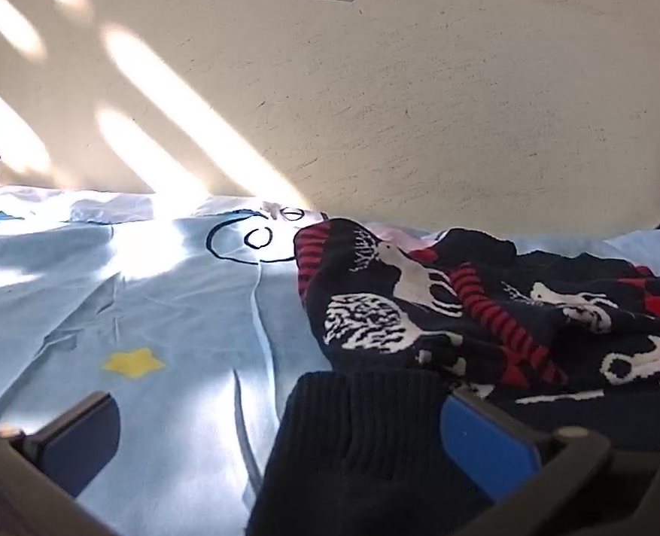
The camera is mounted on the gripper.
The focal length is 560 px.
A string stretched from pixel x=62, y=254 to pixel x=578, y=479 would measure 14.4 inches.
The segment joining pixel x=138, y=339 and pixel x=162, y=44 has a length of 12.1 inches.
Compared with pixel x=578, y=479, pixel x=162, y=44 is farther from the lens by 15.1 inches.
